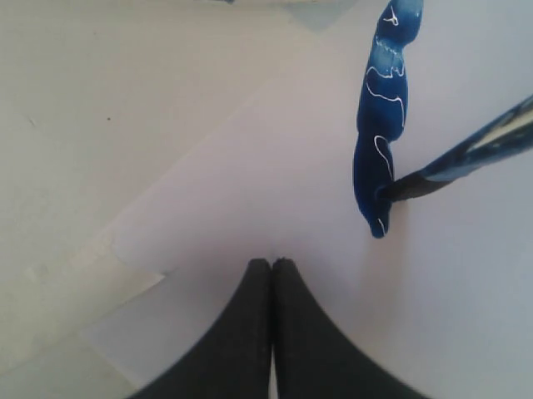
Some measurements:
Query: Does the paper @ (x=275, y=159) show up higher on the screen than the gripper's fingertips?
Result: yes
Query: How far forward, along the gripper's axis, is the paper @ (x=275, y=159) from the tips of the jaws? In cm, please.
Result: 4
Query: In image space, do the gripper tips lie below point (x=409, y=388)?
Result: no
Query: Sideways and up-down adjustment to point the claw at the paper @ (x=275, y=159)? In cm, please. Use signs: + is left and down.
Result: [0, -3]
